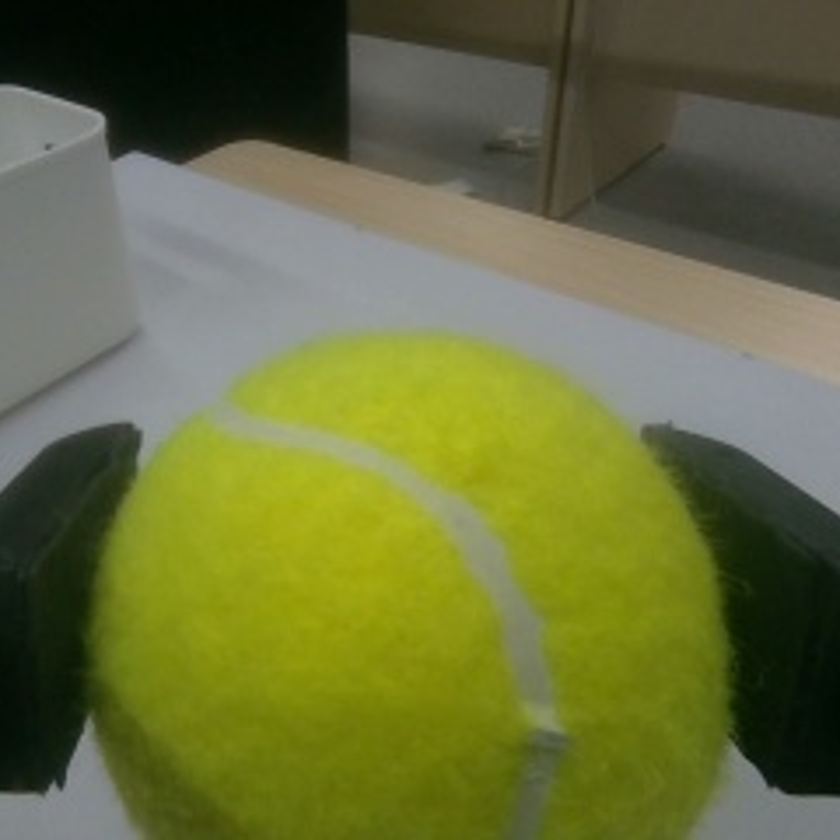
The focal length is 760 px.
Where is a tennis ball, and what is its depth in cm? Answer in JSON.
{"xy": [407, 635], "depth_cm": 6.3}
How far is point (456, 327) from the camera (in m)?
0.332
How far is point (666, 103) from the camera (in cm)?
188.2
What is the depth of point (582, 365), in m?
0.308
